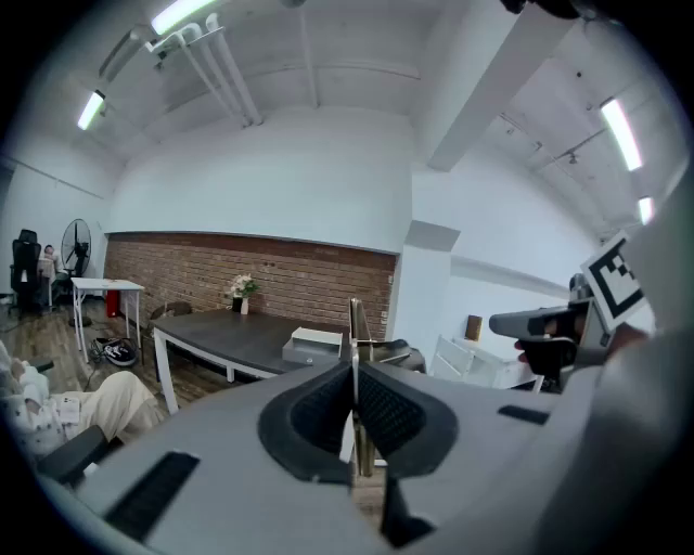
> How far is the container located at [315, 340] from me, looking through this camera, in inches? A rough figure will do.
The container located at [315, 340] sits about 29 inches away.
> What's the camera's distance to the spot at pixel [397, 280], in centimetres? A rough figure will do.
It's 128 centimetres away.
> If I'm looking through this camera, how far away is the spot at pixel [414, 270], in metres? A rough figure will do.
1.19 metres.
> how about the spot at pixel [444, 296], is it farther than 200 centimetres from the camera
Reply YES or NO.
NO.
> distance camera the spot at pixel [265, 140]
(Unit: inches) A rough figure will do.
I'd say 52 inches.
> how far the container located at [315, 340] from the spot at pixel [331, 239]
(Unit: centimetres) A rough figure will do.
Just about 80 centimetres.
